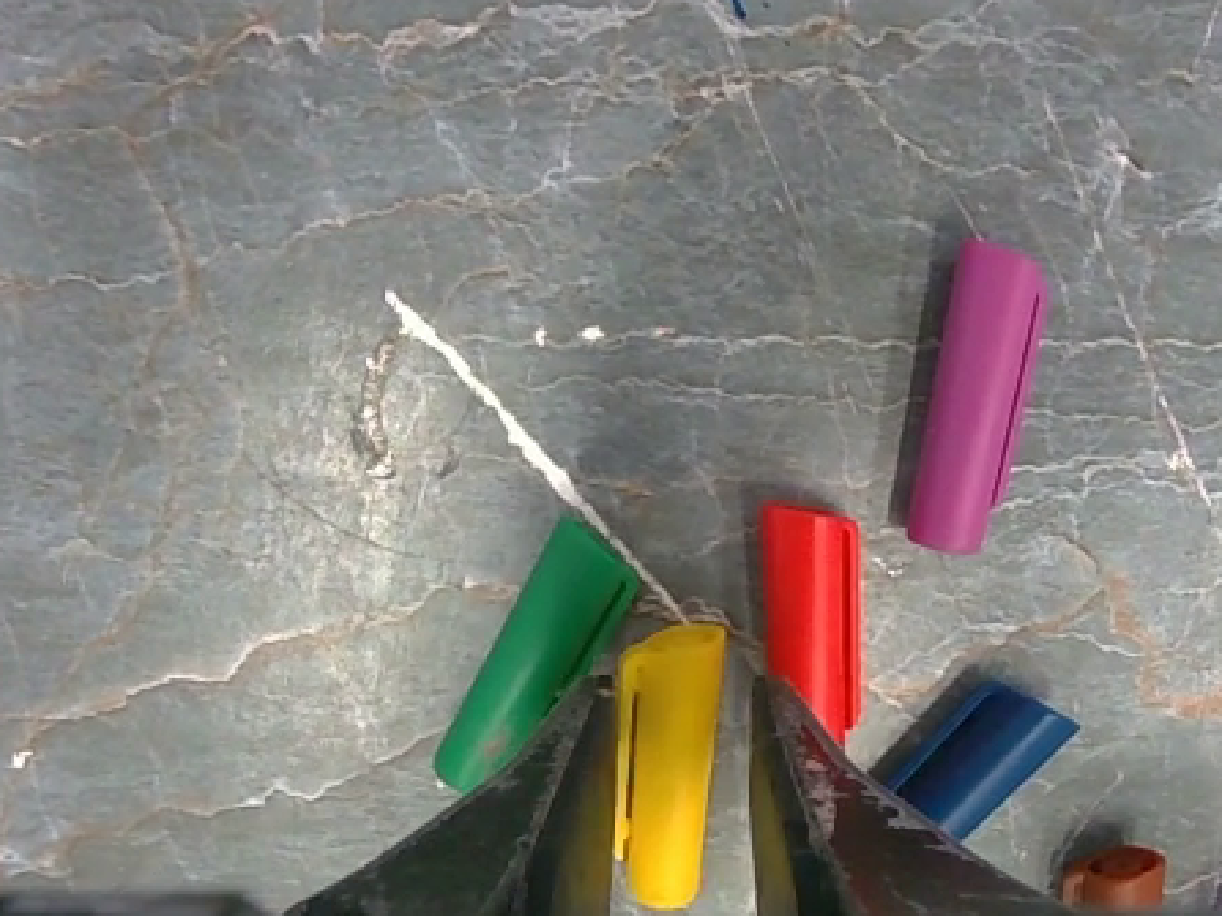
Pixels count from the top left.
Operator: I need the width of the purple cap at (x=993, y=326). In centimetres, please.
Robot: Around 1.3 centimetres, I'd say.
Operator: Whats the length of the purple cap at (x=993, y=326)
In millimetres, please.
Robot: Somewhere around 41 millimetres.
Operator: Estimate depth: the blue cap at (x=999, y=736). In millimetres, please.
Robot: Estimated at 156 millimetres.
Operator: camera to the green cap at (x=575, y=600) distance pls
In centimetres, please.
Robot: Somewhere near 14.6 centimetres.
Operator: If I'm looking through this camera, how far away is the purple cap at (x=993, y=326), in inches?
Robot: Roughly 5.6 inches from the viewpoint.
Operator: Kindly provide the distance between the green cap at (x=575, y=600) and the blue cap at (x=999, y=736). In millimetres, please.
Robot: Somewhere around 65 millimetres.
